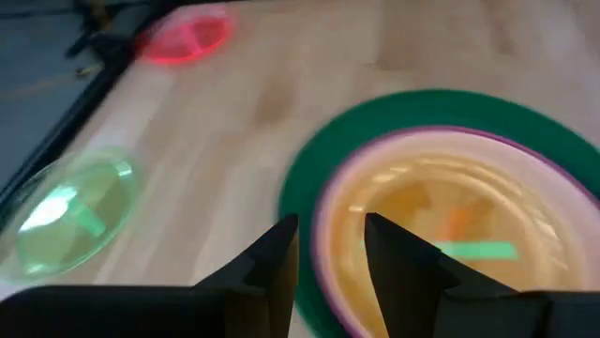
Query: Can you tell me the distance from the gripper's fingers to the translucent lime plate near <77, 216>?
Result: Distance is 0.331 m.
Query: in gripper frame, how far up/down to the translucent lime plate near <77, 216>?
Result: You'd move 0.100 m down.
